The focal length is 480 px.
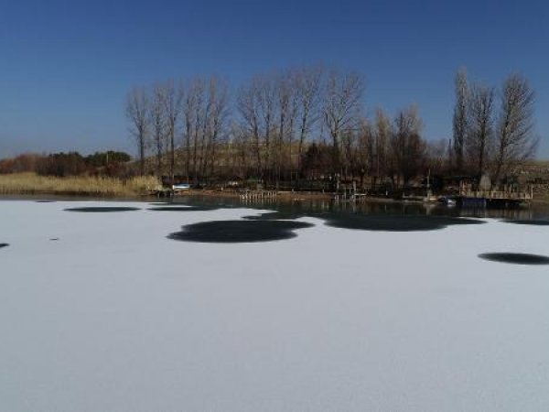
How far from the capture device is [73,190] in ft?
124

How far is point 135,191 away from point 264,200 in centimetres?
1066

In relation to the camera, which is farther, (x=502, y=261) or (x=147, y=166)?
(x=147, y=166)

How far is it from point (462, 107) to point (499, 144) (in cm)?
638

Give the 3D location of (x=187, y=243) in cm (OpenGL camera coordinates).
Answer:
(-220, -94, -1232)

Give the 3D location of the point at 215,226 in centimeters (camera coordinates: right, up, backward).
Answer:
(-194, -68, -1606)

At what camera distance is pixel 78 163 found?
5867cm

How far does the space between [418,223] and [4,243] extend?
13.3 m

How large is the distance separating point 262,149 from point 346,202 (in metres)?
23.3

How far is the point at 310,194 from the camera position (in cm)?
3839

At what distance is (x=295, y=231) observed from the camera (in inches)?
591

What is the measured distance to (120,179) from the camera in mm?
41687

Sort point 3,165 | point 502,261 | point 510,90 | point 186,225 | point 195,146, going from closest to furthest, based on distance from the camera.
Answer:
point 502,261 < point 186,225 < point 510,90 < point 195,146 < point 3,165

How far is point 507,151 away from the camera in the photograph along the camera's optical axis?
37.4 m

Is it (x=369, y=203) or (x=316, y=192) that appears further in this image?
(x=316, y=192)

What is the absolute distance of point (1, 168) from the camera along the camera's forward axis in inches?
2562

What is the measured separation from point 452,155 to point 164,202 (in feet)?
97.9

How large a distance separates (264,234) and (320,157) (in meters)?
36.1

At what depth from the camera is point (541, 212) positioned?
25.3m

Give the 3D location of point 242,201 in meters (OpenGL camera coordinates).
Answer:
(-2.18, 0.28, -32.74)

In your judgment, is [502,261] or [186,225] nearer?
[502,261]

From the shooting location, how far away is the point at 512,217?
22078mm

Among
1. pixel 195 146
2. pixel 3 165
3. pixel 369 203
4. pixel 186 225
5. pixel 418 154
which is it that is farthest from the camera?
pixel 3 165
